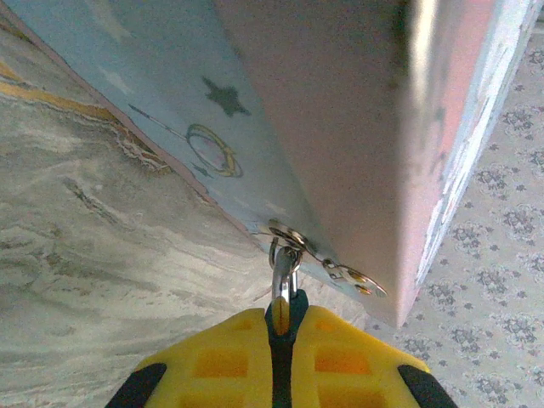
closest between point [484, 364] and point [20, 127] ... point [20, 127]
